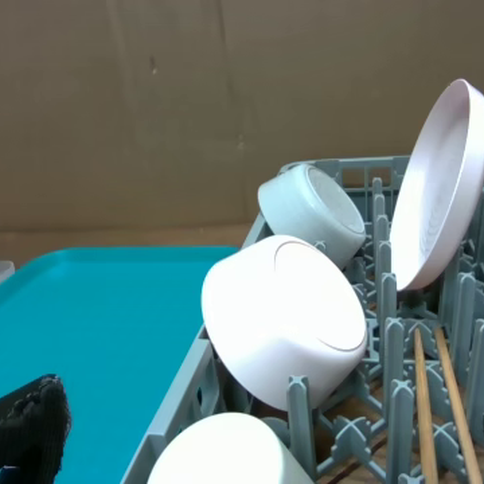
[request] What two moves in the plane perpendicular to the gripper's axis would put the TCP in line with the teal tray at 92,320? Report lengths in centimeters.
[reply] left: 19.5 cm and down: 19.7 cm
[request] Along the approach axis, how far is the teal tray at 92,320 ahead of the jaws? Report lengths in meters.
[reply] 0.310 m
